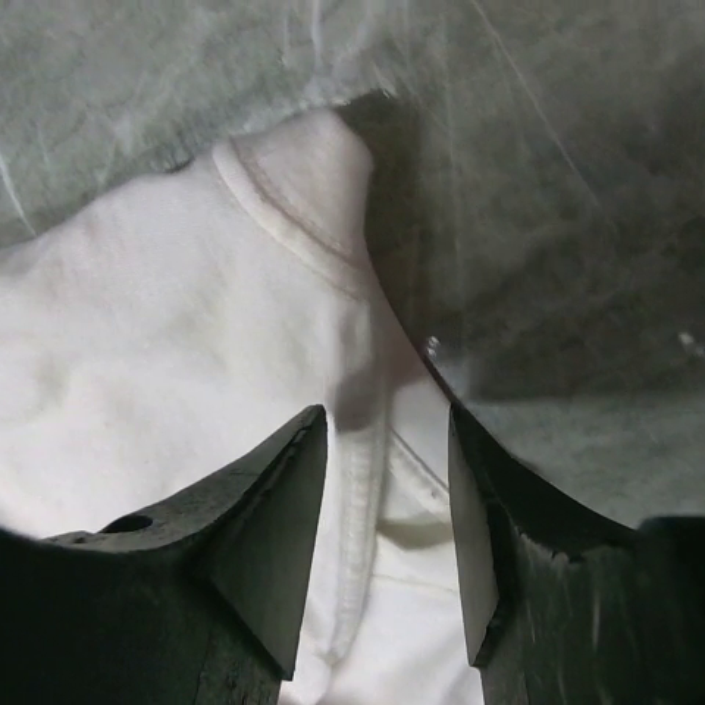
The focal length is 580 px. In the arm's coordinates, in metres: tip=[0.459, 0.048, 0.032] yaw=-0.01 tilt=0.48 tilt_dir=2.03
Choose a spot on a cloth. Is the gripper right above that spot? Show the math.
Cloth: at (115, 356)
Where the gripper would land: (394, 402)
Error right in the image ≈ -0.077 m
Error up in the image ≈ 0.010 m
Image right, in the arm's axes = (cos(yaw), sin(yaw)) = (cos(-0.01), sin(-0.01)) = (1.000, -0.010)
Image up, in the arm's axes = (-sin(yaw), cos(yaw)) = (0.010, 1.000)
Move = error right × image right + error up × image up = -0.077 × (1.000, -0.010) + 0.010 × (0.010, 1.000) = (-0.077, 0.011) m
Target = tip + move = (0.459, 0.048) + (-0.077, 0.011) = (0.382, 0.059) m
Length of the move = √((-0.077)² + 0.011²) = 0.078 m
Lined up (within 0.02 m)? 0.078 ≥ 0.02, so no
